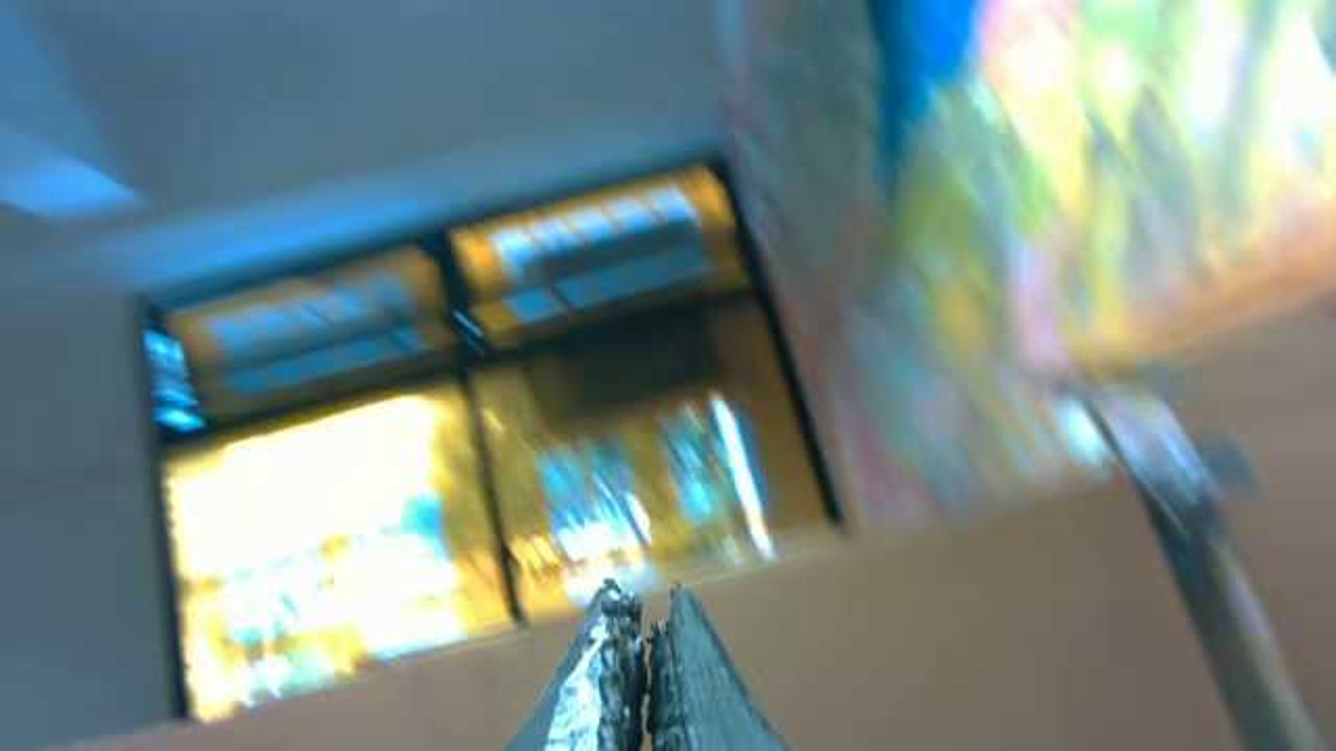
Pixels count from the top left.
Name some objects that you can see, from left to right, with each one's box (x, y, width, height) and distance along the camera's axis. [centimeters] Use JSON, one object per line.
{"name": "black framed window", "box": [148, 167, 683, 553], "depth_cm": 281.8}
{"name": "colorful painting", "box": [731, 0, 605, 524], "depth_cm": 110.7}

